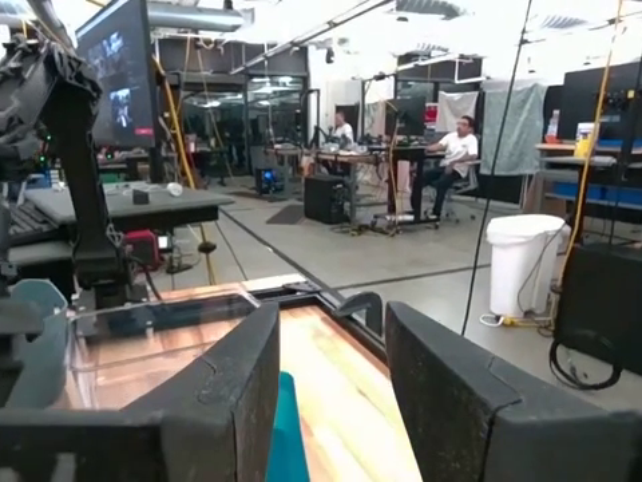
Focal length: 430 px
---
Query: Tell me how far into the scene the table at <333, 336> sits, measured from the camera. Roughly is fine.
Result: Somewhere near 70 centimeters.
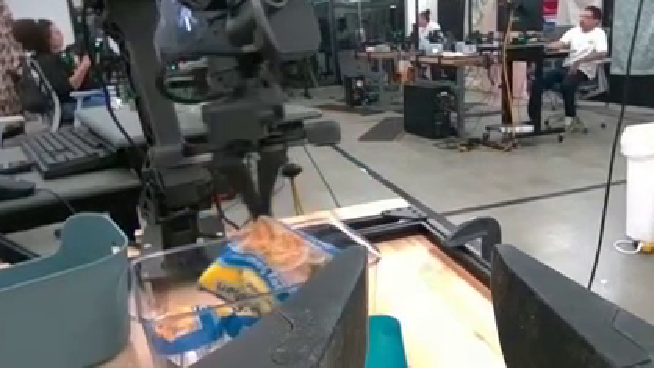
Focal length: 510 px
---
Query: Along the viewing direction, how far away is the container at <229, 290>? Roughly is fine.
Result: 52 centimeters, roughly.
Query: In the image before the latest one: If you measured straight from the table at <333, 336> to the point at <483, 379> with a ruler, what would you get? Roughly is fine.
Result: Just about 65 centimeters.
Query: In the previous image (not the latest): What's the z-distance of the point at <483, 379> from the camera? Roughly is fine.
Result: It's 7 centimeters away.
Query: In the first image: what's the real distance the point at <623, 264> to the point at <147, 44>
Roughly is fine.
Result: Roughly 203 centimeters in a straight line.
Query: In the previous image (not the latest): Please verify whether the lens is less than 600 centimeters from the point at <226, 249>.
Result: yep
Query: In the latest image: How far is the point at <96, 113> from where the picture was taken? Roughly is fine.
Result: Around 136 centimeters.
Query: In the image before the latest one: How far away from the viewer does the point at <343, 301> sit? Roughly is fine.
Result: I'd estimate 79 centimeters.
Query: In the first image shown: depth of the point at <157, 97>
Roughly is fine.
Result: It's about 102 centimeters away.
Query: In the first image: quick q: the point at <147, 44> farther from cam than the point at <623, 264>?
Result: nope
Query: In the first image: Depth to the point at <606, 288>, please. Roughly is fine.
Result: About 198 centimeters.
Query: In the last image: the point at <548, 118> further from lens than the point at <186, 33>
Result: yep
